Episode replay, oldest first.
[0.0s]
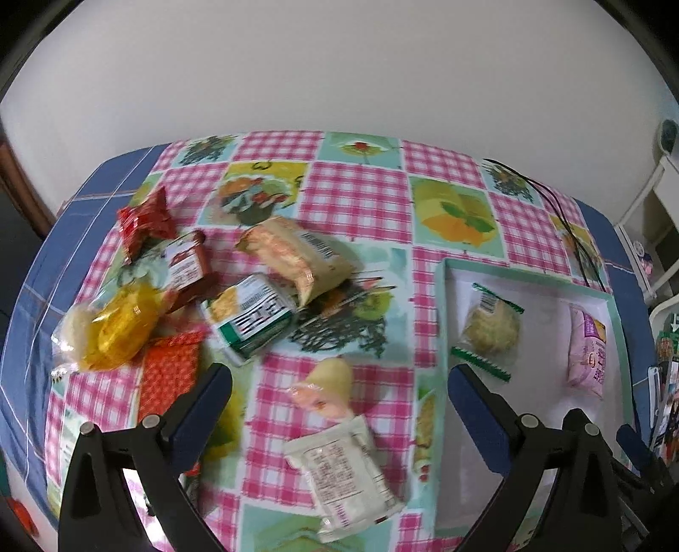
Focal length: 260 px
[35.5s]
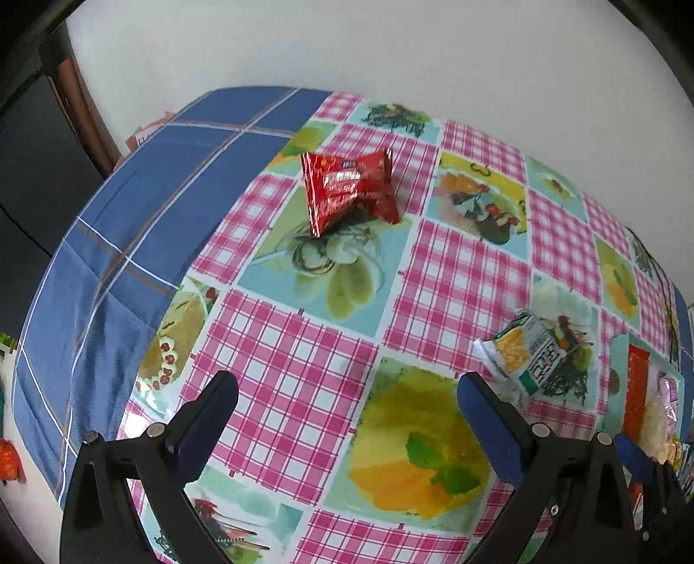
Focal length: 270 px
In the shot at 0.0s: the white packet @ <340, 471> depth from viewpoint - 0.144m
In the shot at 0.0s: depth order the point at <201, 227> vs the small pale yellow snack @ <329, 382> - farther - The point at <201, 227>
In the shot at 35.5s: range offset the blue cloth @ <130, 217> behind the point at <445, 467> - 0.075m
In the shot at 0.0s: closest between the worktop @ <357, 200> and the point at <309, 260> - The point at <309, 260>
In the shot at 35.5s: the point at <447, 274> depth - 0.207m
